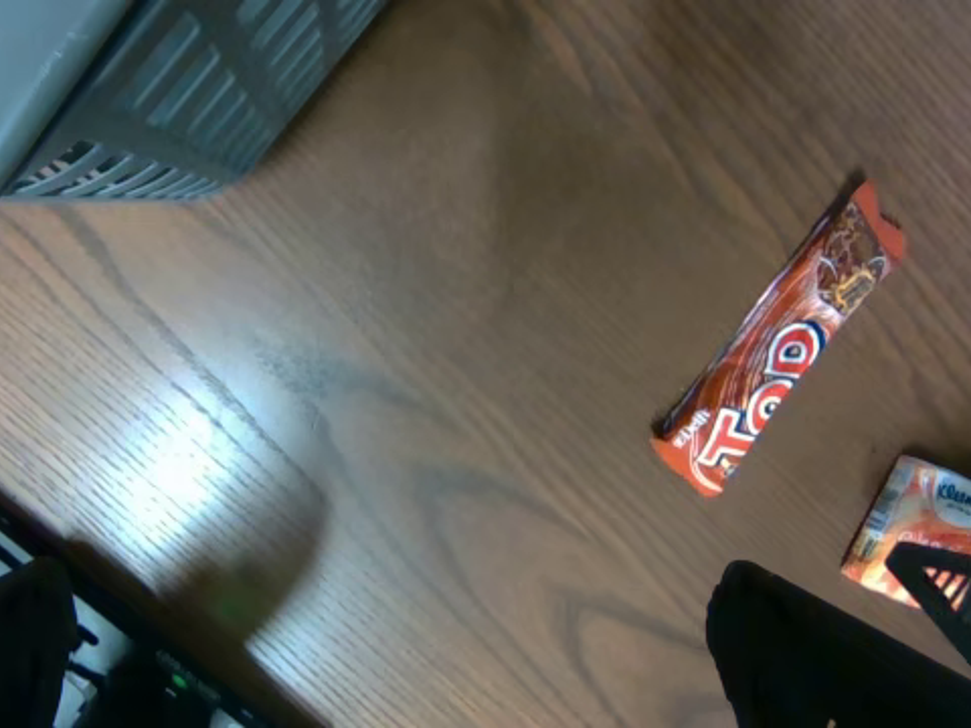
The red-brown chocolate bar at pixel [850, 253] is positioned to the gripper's right.
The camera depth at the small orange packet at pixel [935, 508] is 36.0 cm.
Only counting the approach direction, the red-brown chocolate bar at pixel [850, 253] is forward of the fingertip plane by 27.2 cm.
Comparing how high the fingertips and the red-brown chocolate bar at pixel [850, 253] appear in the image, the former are lower.
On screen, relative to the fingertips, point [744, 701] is lower.
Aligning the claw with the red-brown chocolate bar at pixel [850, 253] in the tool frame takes 24.8 cm right and 2.8 cm down.
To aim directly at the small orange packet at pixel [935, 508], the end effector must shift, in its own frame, down.
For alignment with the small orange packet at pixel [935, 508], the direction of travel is right.
